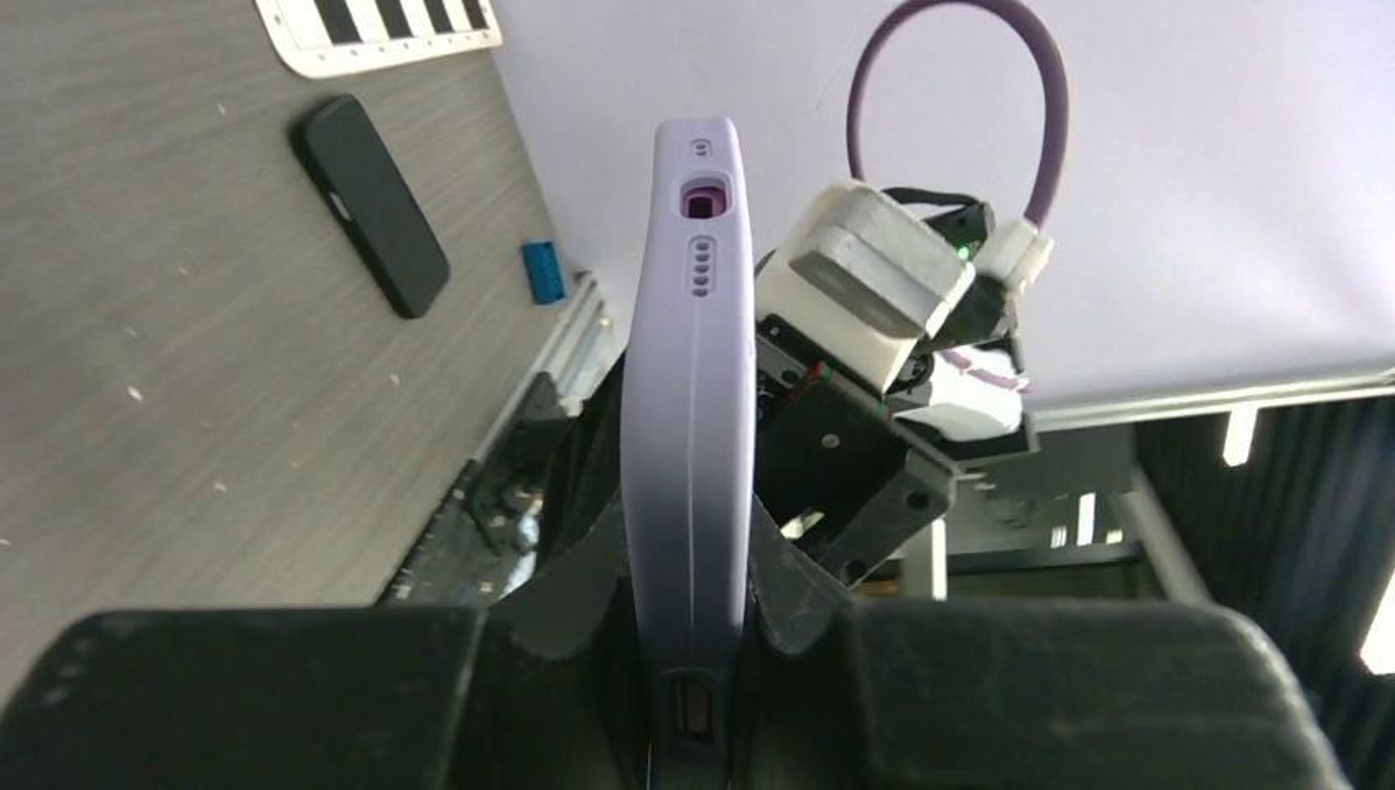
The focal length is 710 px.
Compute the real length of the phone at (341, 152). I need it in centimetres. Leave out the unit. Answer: 15.1
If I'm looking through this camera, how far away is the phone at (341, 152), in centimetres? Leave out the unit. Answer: 47.2
